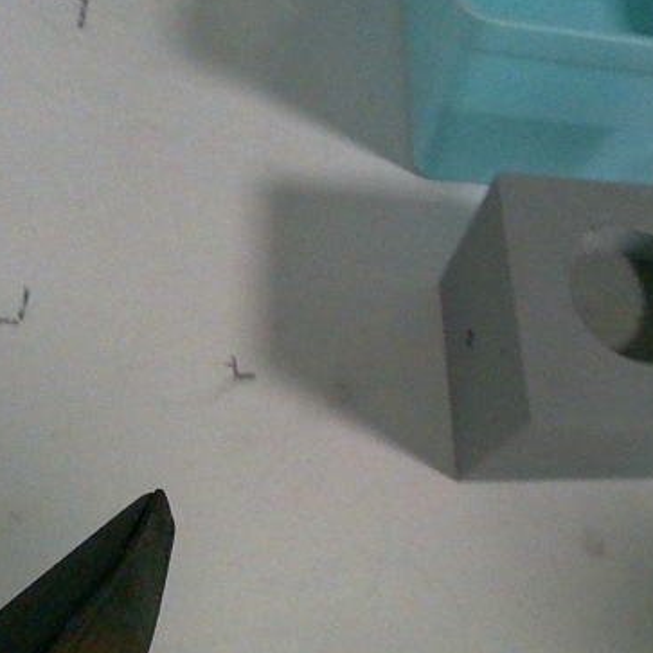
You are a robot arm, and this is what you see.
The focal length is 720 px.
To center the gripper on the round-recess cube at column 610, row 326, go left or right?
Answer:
Right.
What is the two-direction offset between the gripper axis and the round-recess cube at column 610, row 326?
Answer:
Right 0.068 m / down 0.046 m.
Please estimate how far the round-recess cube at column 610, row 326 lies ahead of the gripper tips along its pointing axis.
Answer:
0.138 m.
